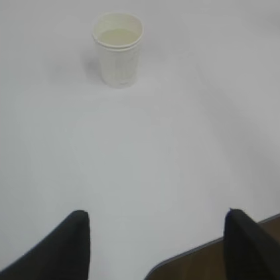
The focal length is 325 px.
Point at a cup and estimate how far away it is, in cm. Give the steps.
Position in the image: (117, 48)
Endpoints: (117, 13), (117, 87)
Size in pixels = 87 - 13 = 74 px
Real size ~ 10.2 cm
Depth = focal length * real size / size in pixels = 325 * 10.2 / 74 = 44.8 cm
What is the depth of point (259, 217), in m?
0.39
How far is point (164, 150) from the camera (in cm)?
43.8
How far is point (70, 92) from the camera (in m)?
0.49
